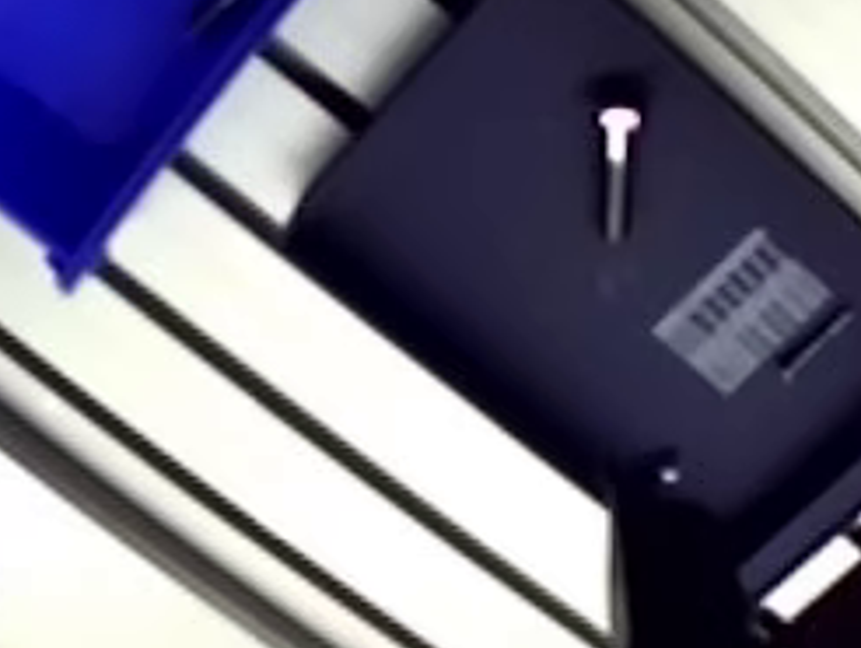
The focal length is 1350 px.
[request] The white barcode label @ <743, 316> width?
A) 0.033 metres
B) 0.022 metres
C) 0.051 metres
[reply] C)
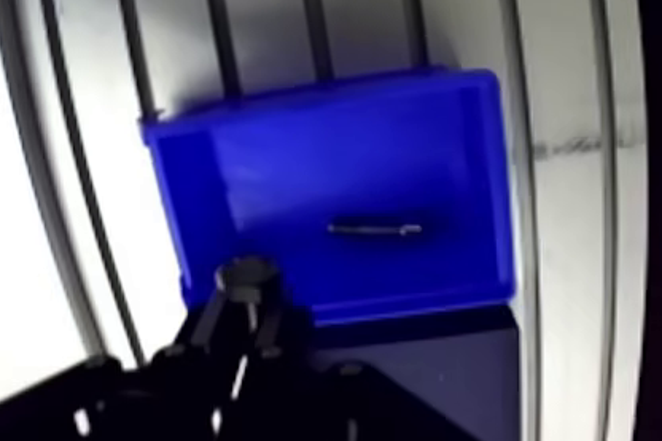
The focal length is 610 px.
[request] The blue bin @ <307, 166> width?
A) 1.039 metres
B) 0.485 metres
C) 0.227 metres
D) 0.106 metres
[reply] D)
